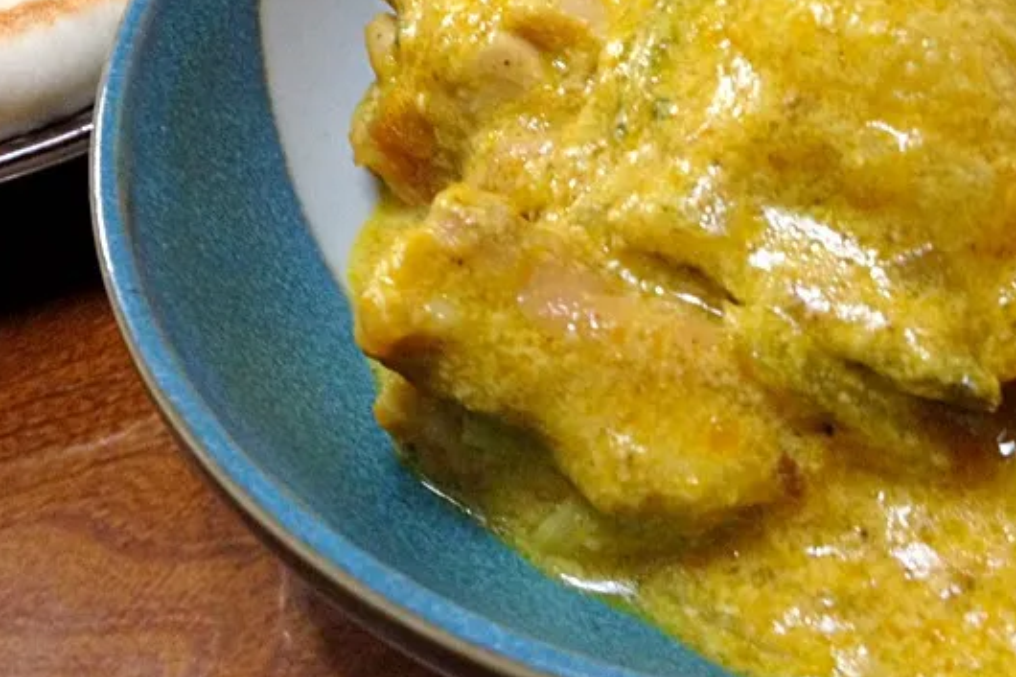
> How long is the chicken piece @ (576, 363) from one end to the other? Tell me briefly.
Roughly 5.3 centimeters.
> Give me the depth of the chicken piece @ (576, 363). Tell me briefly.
Estimated at 26.0 centimeters.
